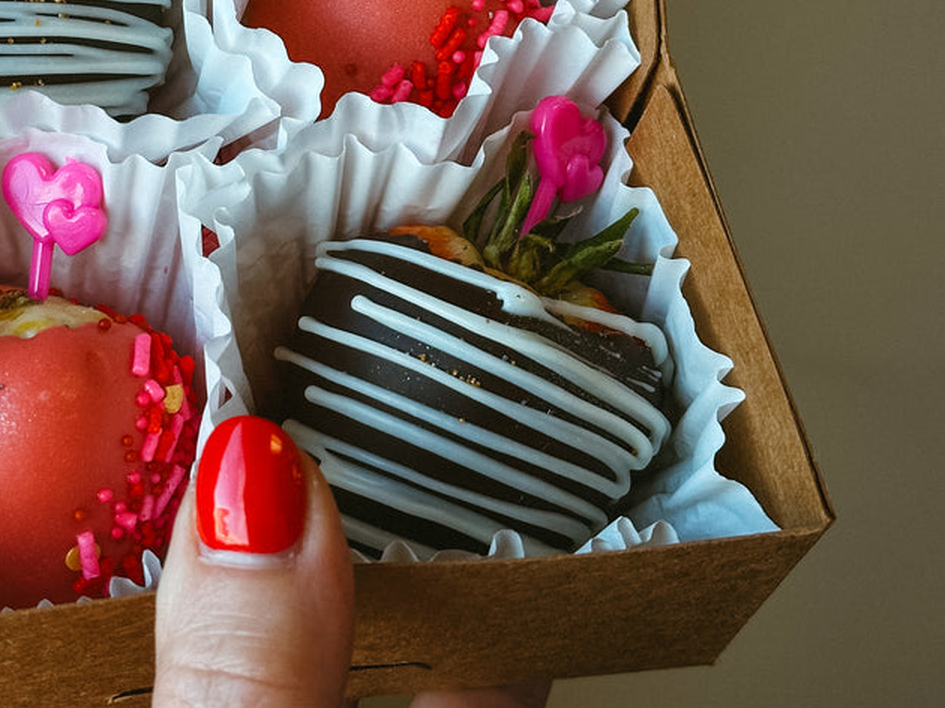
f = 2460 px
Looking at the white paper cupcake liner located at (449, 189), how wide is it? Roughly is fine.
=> Around 7 centimetres
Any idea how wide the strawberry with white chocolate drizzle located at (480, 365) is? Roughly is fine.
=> Around 4 centimetres
